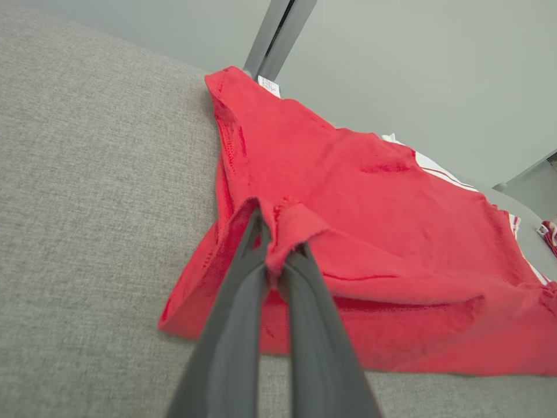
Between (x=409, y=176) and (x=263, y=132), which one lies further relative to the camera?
(x=409, y=176)

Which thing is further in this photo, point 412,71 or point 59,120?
point 412,71

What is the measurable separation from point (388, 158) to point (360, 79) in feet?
1.399

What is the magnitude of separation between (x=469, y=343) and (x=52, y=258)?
246 millimetres

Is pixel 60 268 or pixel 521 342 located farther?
pixel 521 342

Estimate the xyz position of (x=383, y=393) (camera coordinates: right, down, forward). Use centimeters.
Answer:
(5.6, 9.9, 15.5)

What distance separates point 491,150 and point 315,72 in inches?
25.64

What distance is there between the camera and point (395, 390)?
0.160m

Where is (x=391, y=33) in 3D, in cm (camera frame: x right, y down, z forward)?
(23.4, -36.2, 57.8)

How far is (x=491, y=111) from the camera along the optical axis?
2.538 ft

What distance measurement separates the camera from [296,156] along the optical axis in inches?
9.45

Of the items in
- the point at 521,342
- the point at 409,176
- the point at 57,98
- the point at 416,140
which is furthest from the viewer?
the point at 416,140

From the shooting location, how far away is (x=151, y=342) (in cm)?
11.7

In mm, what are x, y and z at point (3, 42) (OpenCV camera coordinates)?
(-193, -117, 175)

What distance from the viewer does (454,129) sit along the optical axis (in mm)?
810

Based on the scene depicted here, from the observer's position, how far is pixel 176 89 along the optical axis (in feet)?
0.759

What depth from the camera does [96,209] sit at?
0.136 m

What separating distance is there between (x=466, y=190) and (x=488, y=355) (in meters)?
0.251

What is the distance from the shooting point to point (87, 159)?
0.491 ft

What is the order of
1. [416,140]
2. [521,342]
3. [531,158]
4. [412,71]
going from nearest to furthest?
1. [521,342]
2. [412,71]
3. [416,140]
4. [531,158]

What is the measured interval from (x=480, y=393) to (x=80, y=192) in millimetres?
271

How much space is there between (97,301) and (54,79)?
0.156m

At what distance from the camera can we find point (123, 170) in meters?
0.156
